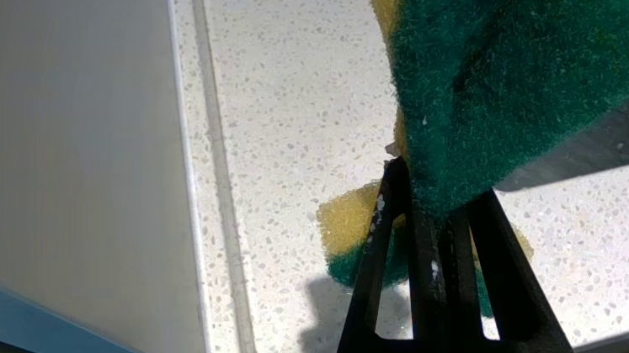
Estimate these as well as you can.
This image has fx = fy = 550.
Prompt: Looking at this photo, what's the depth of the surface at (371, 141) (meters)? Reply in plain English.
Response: Approximately 0.356 m.

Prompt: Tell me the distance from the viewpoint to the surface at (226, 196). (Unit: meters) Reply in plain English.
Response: 0.327 m or so.

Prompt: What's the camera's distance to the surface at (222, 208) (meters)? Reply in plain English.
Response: Somewhere near 0.310 m.

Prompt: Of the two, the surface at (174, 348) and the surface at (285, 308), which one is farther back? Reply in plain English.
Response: Probably the surface at (285, 308).

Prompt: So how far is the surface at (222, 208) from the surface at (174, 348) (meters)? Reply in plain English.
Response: roughly 0.103 m

